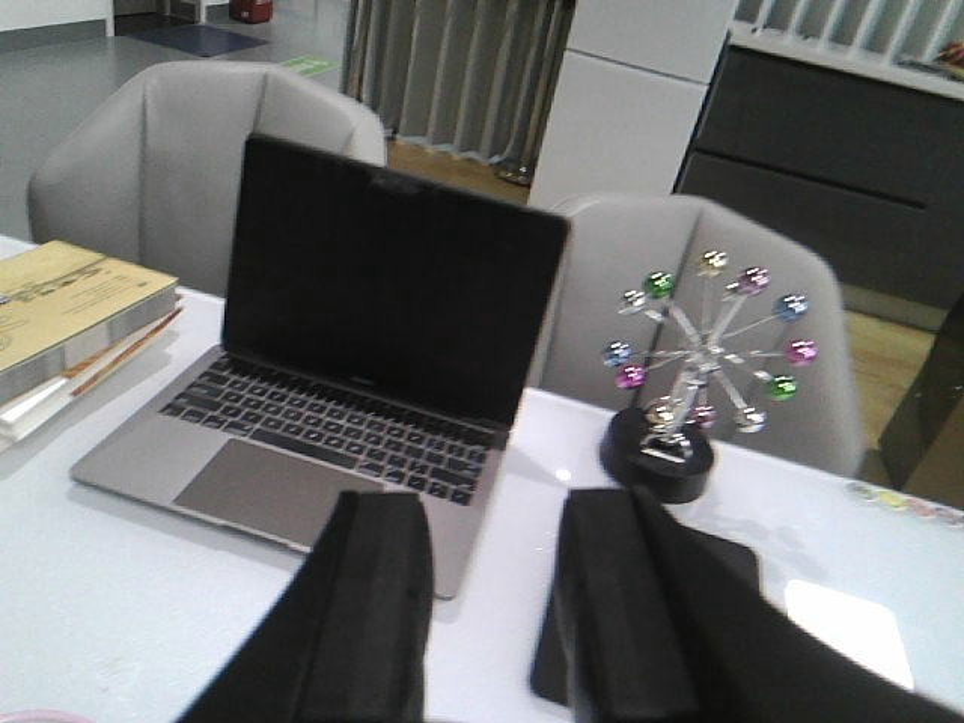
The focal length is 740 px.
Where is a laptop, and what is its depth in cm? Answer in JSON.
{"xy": [389, 292], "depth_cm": 67.6}
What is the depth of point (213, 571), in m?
0.511
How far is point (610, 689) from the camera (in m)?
0.073
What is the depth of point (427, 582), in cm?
9.7
